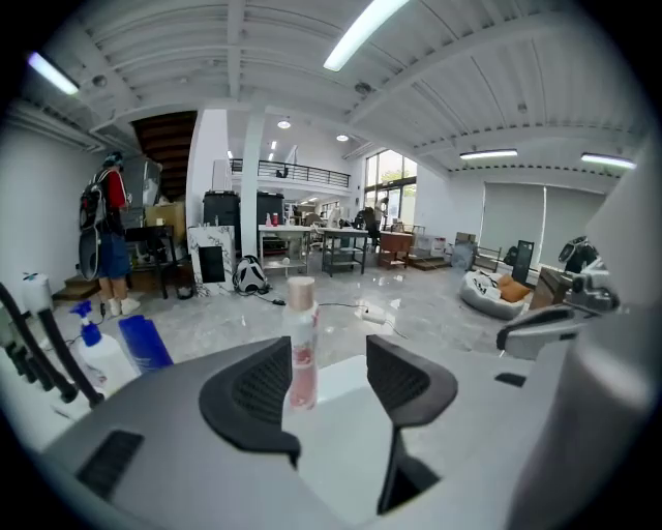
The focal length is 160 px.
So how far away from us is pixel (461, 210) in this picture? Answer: The depth is 373.5cm.
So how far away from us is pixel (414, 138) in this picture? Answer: The depth is 257.4cm.
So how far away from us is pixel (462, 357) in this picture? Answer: The depth is 87.4cm.
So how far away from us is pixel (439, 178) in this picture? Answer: The depth is 412.4cm.
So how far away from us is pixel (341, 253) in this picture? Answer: The depth is 281.1cm.
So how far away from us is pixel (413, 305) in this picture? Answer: The depth is 170.2cm.
